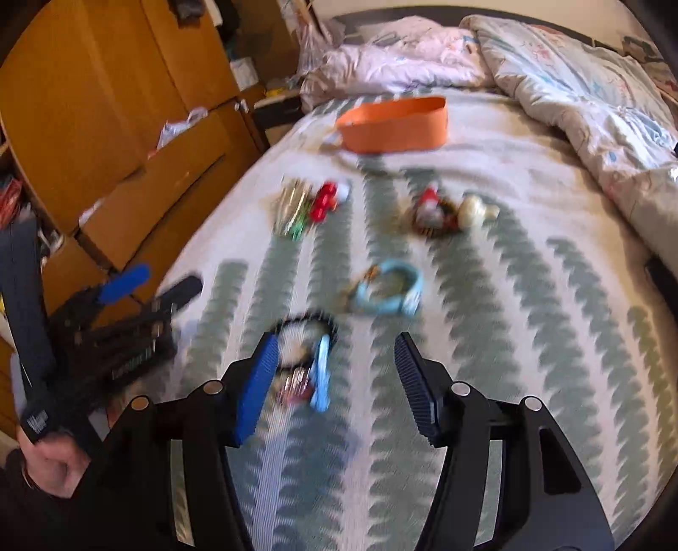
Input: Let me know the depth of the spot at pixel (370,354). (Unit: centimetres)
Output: I'd estimate 20.1 centimetres.
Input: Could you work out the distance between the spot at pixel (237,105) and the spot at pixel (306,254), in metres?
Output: I'd say 1.539 metres.
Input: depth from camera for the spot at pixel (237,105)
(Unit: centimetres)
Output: 130.7 centimetres from the camera.
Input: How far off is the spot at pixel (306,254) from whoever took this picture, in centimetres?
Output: About 29.7 centimetres from the camera.
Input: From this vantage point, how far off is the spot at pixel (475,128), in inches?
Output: Somewhere near 16.4 inches.
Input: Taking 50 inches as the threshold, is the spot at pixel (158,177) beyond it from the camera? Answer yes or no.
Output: no
